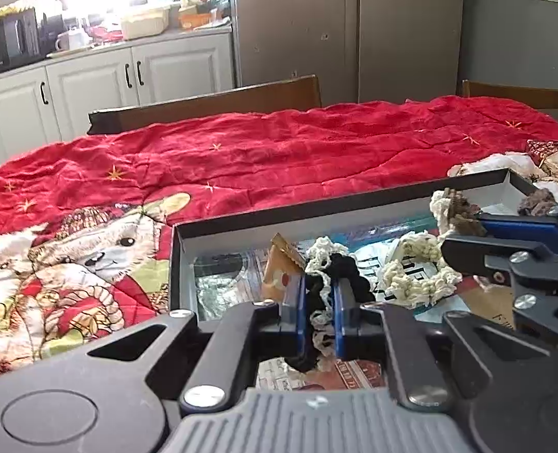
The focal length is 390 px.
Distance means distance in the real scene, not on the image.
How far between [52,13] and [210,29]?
0.898 metres

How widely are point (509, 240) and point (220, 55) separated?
168.0cm

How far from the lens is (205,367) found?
75 mm

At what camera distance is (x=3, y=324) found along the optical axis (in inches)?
9.94

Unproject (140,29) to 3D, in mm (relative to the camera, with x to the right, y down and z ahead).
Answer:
(-680, -907, 1559)

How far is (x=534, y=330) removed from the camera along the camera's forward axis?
98 mm

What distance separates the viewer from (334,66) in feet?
4.397

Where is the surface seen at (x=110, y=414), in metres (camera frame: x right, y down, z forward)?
(-0.028, 0.031, 0.053)

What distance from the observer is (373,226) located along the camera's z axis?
0.322 m

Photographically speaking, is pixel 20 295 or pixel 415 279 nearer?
pixel 415 279

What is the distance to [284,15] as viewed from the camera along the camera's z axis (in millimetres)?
1212

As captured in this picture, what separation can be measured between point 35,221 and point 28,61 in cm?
161.6

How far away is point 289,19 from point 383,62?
40.6cm

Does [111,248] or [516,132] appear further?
[516,132]

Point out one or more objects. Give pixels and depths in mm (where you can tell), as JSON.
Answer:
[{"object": "cream scrunchie", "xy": [418, 273], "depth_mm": 275}, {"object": "brown scrunchie", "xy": [459, 206], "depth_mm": 175}, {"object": "shallow black box", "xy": [323, 210], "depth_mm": 311}, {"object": "snack packet", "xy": [282, 273]}]

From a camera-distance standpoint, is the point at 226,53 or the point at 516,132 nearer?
the point at 516,132

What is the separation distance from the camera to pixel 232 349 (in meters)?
0.084

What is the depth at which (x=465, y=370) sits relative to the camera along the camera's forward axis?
0.236 ft
